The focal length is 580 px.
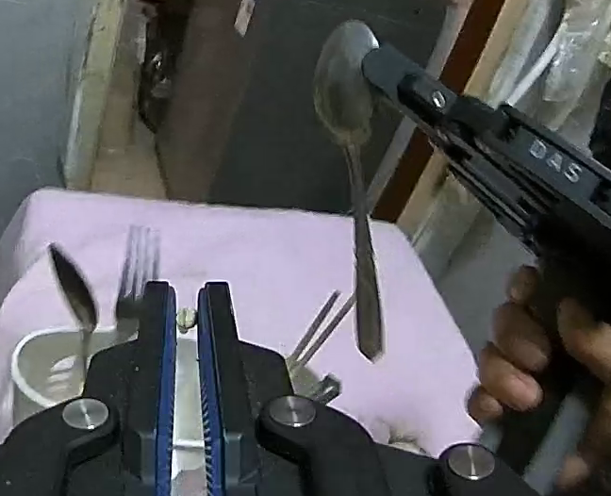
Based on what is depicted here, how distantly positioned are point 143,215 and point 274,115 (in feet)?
2.741

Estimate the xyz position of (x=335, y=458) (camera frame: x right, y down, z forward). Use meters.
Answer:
(0.005, 0.030, 0.078)

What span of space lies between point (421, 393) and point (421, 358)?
0.159 ft

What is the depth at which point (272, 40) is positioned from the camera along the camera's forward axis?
1.228m

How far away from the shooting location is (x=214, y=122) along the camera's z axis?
1.454m

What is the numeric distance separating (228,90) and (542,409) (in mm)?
1263

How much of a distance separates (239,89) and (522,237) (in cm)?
113.8

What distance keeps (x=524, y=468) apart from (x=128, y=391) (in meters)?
0.193

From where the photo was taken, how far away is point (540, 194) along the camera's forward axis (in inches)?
8.27

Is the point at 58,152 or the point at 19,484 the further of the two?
the point at 58,152

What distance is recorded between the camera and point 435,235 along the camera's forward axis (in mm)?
1272

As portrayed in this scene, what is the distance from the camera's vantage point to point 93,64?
0.793 meters

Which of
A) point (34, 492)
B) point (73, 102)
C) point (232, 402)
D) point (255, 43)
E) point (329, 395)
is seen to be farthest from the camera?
point (255, 43)

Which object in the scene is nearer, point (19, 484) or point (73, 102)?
point (19, 484)

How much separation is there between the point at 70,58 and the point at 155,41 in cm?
107.9

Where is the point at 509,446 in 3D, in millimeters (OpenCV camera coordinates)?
(88, 85, 225)

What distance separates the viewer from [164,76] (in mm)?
1804

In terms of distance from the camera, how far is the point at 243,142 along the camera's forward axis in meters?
1.400

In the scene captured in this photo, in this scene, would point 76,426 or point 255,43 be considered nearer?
point 76,426

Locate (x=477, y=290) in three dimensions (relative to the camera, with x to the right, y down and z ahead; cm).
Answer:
(38.1, 10.2, 124.5)

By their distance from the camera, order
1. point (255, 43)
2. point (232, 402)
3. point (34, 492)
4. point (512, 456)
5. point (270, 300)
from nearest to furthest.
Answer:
point (34, 492)
point (232, 402)
point (512, 456)
point (270, 300)
point (255, 43)

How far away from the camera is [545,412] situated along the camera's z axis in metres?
0.225

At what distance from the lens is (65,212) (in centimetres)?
55.9
